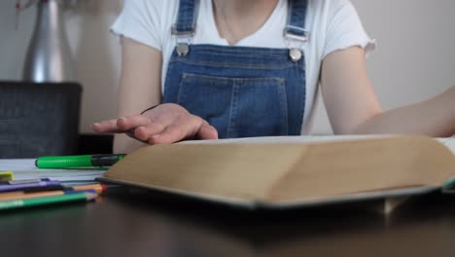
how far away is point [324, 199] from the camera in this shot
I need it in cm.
72.6 cm

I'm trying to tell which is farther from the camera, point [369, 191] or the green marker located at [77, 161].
the green marker located at [77, 161]

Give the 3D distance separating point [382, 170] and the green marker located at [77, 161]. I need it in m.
0.454 m

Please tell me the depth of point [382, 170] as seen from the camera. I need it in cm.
75.9 cm

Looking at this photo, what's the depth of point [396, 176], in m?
0.763 m

